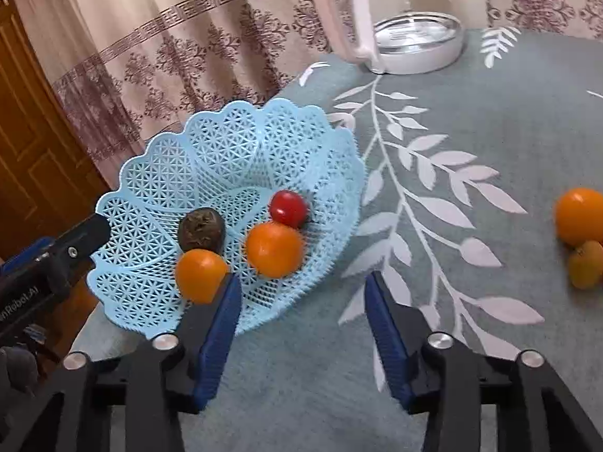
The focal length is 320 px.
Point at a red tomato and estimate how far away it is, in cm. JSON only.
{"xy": [287, 207], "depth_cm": 22.6}
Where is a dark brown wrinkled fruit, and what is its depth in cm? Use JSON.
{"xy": [200, 231], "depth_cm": 22.7}
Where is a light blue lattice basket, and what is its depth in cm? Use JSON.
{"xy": [221, 146], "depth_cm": 28.9}
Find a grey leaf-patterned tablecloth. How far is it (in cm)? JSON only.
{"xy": [461, 146], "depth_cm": 24.4}
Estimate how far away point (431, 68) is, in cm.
35.1
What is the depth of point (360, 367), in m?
0.155
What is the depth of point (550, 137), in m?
0.213
